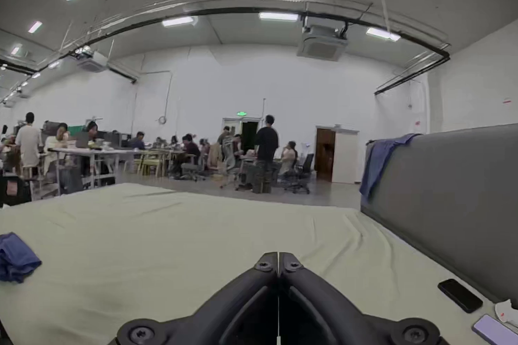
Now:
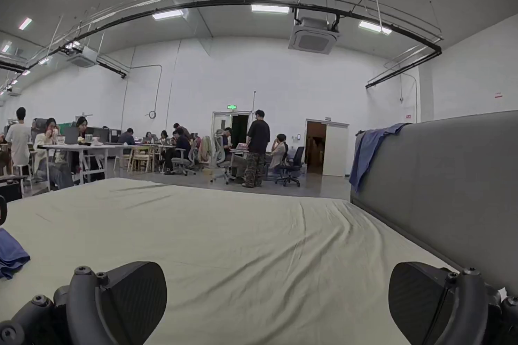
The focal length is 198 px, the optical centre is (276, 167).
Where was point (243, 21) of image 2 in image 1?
[252, 28]
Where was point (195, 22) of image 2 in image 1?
[204, 29]
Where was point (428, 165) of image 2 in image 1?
[438, 176]
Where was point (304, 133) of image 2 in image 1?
[314, 140]
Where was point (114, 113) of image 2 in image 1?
[124, 118]
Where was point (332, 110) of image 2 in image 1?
[341, 116]
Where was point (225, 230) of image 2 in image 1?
[237, 240]
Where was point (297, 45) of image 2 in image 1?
[306, 52]
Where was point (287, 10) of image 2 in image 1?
[296, 17]
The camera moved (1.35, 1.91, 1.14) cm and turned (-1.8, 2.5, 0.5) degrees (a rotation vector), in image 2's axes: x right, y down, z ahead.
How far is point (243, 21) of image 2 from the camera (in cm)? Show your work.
In image 1: (252, 28)
Lens distortion: too large to triangulate
Depth ≈ 573.0 cm
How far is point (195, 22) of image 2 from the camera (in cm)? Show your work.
In image 1: (204, 29)
Lens distortion: too large to triangulate
Depth ≈ 500.0 cm
